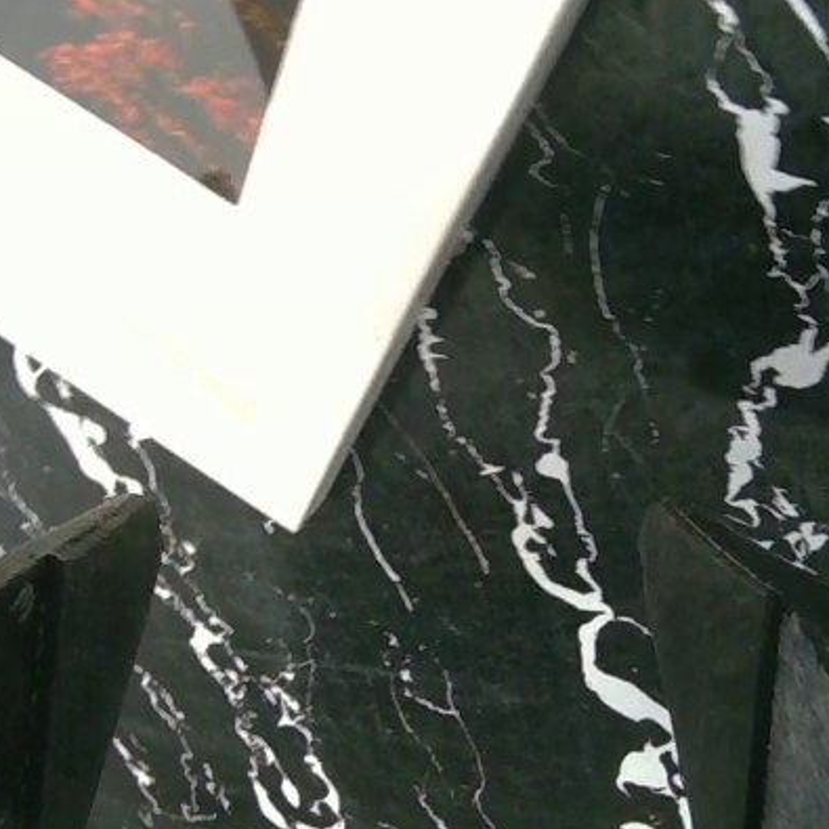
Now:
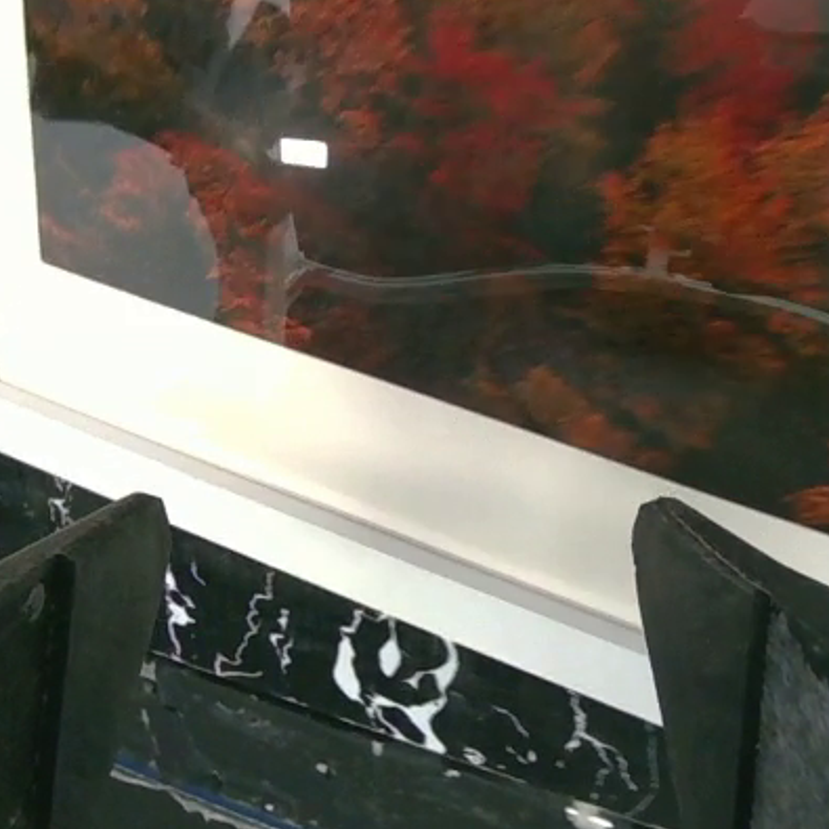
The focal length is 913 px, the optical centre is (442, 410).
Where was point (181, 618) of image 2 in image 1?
[144, 779]
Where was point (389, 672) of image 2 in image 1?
[295, 804]
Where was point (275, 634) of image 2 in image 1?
[209, 784]
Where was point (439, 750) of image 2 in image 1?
out of view
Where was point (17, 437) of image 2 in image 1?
out of view
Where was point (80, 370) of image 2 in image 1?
out of view
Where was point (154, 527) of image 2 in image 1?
on the gripper
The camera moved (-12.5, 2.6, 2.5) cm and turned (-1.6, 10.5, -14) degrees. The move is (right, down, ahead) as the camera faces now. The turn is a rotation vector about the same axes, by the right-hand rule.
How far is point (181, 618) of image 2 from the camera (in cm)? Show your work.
Match in image 1: (144, 779)
Lens distortion: small
Corrected for the turn = (144, 779) rotated by (1.6, -10.5, 14) degrees = (-137, 671)
Shift in x = -137 - 181 = -318 px
Pixels from centre = -137 - 442 = -579 px
Depth = (focal length * move right - pixels from centre * move ahead) / shift = (913 * (-12.5) - (-579) * 2.5) / (-318) = (-11412.5 - (-1447.5)) / (-318) = -9965 / (-318) = 31.3 cm
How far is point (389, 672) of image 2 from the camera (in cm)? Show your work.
Match in image 1: (295, 804)
Lens distortion: small
Corrected for the turn = (295, 804) rotated by (1.6, -10.5, 14) degrees = (26, 726)
Shift in x = 26 - 389 = -363 px
Pixels from centre = 26 - 442 = -416 px
Depth = (focal length * move right - pixels from centre * move ahead) / shift = (913 * (-12.5) - (-416) * 2.5) / (-363) = (-11412.5 - (-1040)) / (-363) = -10372.5 / (-363) = 28.6 cm
